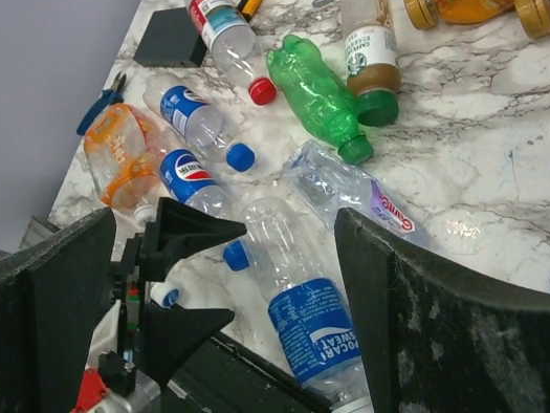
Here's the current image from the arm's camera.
how much left or right till im lined up with the blue cap at <241, 156>
0.010 m right
distance from fingertips to the green bottle at <321, 101>?
a: 0.410 m b: 0.290 m c: 0.205 m
b
Distance between end-effector fingertips and the blue-capped bottle at <309, 313>?
a: 1.009 m b: 0.224 m c: 0.475 m
b
Moving forward 0.5 m along where it's aimed, does the hand stay short of the blue cap at <241, 156>?
a: Yes b: No
b
